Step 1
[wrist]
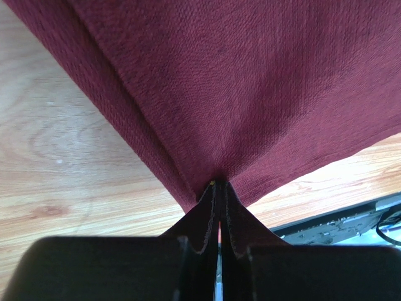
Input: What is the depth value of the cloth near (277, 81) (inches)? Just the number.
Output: 4.4
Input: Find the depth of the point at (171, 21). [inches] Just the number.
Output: 3.2
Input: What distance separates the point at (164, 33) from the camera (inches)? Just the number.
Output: 3.2
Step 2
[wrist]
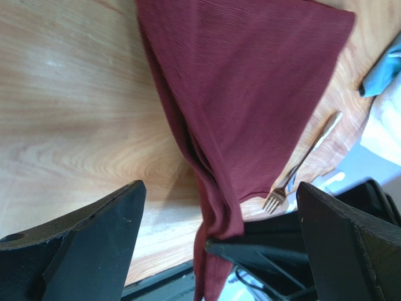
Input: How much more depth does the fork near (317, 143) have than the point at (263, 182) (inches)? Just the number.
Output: 2.6
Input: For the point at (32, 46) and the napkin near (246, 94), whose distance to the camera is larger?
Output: napkin near (246, 94)
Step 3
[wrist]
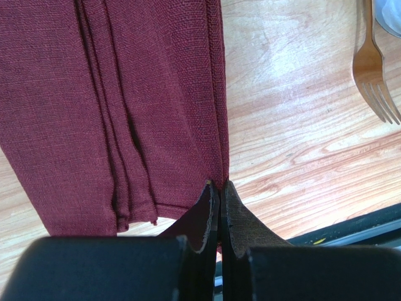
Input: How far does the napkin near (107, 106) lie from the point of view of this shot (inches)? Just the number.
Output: 7.1
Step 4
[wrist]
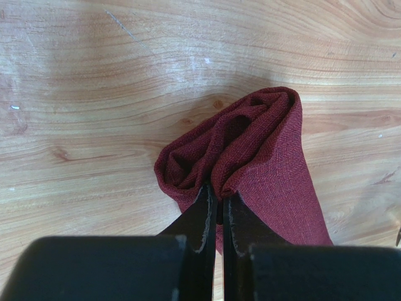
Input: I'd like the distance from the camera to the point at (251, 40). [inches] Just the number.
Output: 5.1
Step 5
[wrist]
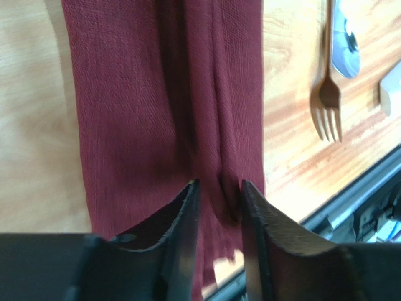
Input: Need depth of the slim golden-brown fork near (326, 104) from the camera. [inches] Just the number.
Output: 8.1
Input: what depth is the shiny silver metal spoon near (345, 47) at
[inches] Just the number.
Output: 7.7
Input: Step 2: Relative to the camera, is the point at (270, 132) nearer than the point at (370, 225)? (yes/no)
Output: no
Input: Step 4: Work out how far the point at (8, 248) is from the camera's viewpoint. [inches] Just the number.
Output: 5.7
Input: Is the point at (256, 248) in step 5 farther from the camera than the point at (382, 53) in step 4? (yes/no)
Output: no
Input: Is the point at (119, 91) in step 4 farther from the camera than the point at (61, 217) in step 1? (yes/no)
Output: no
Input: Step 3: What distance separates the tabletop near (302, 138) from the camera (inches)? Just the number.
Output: 7.6
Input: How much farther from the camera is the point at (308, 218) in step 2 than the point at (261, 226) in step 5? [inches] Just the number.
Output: 1.5
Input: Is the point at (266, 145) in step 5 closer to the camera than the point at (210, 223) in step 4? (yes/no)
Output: no
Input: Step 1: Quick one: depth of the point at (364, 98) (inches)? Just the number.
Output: 5.5
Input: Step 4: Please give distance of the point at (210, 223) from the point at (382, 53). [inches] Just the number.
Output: 6.2
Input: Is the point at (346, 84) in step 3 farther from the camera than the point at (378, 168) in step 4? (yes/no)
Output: no
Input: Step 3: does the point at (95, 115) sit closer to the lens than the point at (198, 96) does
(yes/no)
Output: no
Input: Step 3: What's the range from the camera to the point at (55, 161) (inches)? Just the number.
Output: 7.5
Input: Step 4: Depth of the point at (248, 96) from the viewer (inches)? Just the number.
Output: 5.6
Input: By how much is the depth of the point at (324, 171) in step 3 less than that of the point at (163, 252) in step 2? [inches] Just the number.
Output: 4.8
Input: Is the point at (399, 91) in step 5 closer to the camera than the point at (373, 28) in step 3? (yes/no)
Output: no
